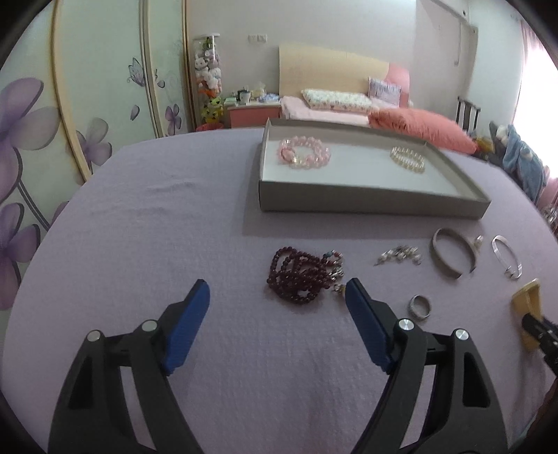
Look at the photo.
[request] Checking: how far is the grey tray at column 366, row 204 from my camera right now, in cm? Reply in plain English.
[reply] The camera is 20.3 centimeters from the grey tray at column 366, row 204.
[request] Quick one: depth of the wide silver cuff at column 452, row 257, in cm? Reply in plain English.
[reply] Looks like 17.1 centimeters.
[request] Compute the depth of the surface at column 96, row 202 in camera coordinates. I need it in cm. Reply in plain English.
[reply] Looks like 22.9 centimeters.
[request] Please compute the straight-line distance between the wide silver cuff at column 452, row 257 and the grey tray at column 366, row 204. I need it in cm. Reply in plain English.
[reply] My estimate is 11.5 centimeters.
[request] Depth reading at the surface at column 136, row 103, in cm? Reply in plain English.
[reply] About 89.4 centimeters.
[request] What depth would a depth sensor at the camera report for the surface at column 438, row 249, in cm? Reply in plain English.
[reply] It's about 18.0 centimeters away.
